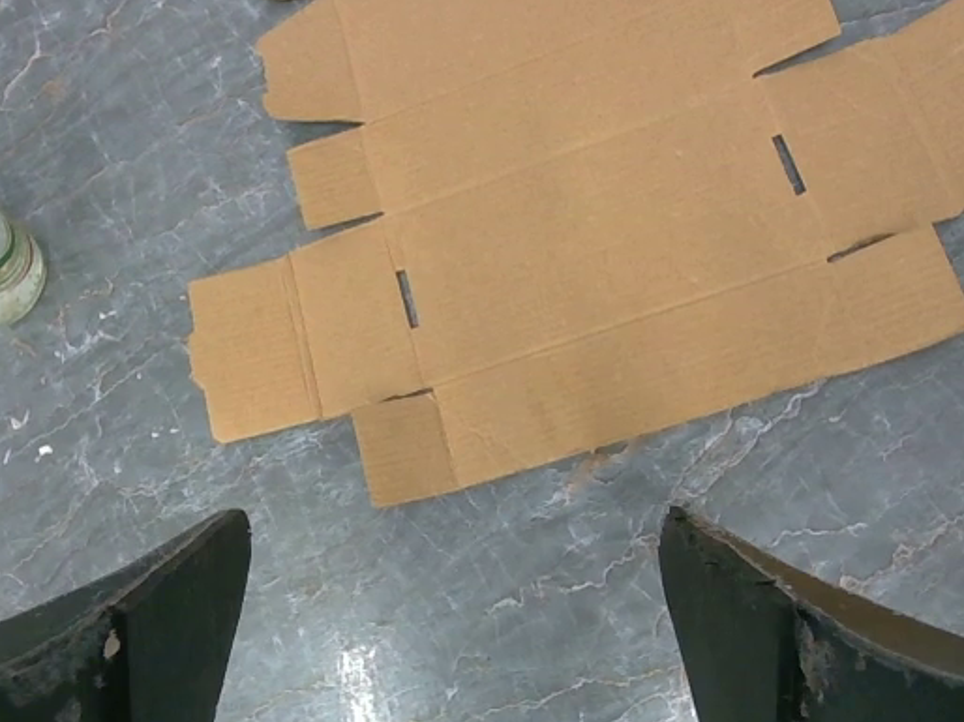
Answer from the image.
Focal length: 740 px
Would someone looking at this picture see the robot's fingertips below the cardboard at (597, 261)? Yes.
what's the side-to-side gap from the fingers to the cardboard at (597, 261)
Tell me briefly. My estimate is 2.5 in to the right.
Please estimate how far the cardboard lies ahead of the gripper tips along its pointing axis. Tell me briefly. 7.3 in along the approach axis.
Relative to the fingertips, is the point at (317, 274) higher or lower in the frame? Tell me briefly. The point at (317, 274) is higher in the frame.
